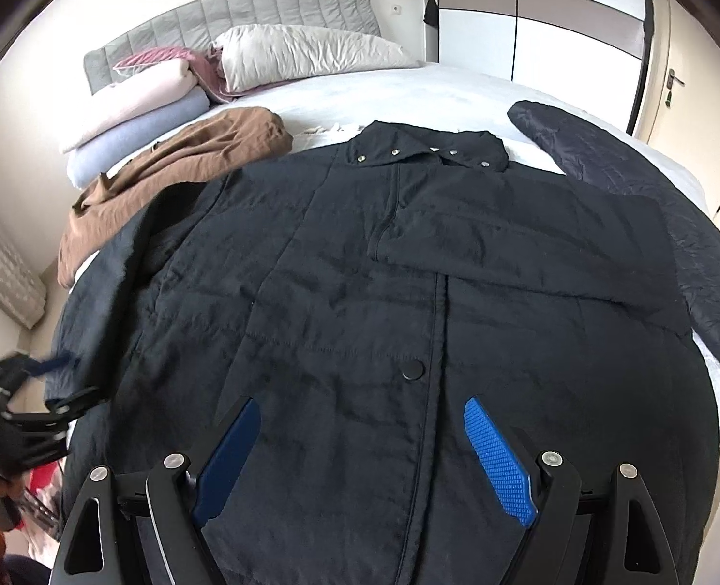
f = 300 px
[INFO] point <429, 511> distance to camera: 130 millimeters
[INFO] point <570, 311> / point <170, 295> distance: 356 millimeters
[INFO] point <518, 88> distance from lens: 881 millimeters
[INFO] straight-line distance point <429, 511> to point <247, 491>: 107 millimeters
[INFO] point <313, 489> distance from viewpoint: 141 millimeters
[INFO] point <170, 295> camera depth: 247 millimeters
